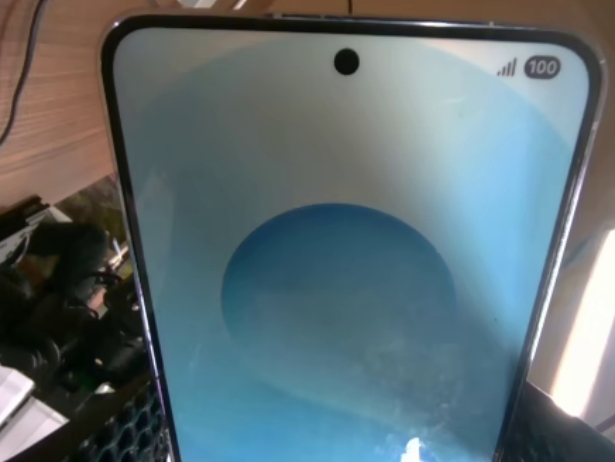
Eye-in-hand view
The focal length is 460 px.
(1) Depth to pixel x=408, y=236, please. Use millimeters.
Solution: 73 millimeters or so.
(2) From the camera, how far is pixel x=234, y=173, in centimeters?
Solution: Close to 7.2 centimeters.
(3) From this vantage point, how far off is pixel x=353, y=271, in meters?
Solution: It's 0.077 meters away.
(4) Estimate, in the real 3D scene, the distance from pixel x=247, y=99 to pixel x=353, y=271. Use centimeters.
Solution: Roughly 3.2 centimeters in a straight line.
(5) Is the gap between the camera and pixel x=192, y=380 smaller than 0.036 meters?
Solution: nope
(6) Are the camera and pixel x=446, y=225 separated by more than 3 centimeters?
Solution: yep
